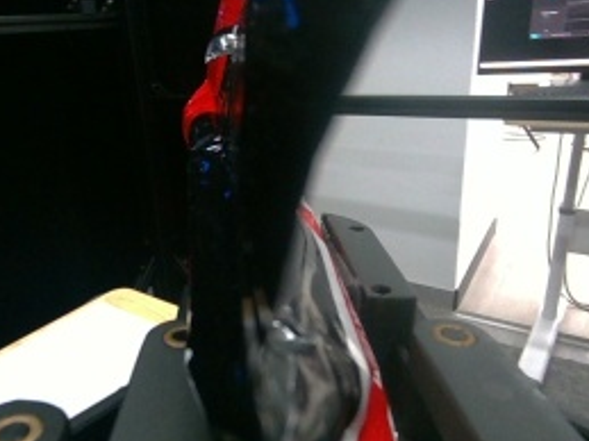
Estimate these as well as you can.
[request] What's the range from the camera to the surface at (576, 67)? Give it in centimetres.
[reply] 137.8 cm
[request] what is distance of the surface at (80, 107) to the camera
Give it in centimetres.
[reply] 126.5 cm
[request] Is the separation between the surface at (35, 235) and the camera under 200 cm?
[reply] Yes
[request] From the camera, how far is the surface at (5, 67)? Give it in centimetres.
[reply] 107.6 cm
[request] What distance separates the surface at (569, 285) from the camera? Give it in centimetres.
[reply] 186.0 cm
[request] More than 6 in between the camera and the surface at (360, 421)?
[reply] No
